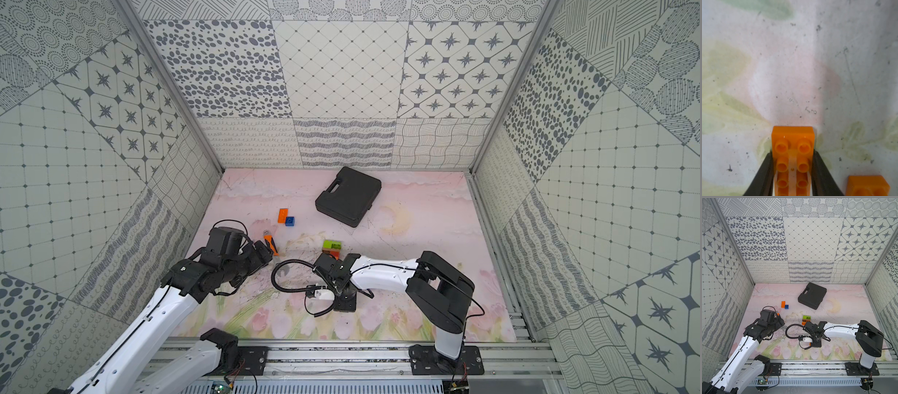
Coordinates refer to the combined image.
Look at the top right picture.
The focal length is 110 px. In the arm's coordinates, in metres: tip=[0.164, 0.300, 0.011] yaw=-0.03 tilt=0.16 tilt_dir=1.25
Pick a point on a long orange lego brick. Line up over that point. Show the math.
Long orange lego brick: pixel (793, 134)
Where the gripper would land: (791, 158)
Gap right in the image ≈ 0.000 m
Gap up in the image ≈ 0.027 m
Image right, in the arm's axes = (cos(yaw), sin(yaw)) = (cos(-0.03), sin(-0.03)) = (1.000, -0.030)
Image up, in the arm's axes = (-sin(yaw), cos(yaw)) = (0.030, 1.000)
Move = gap right * image right + gap up * image up = 0.000 * (1.000, -0.030) + 0.027 * (0.030, 1.000) = (0.001, 0.027) m
Goal = tip + move = (0.164, 0.300) + (0.001, 0.027) = (0.165, 0.327) m
Distance to move = sqrt(0.001^2 + 0.027^2) = 0.027 m
Already lined up (within 0.02 m)? 0.027 >= 0.02, so no
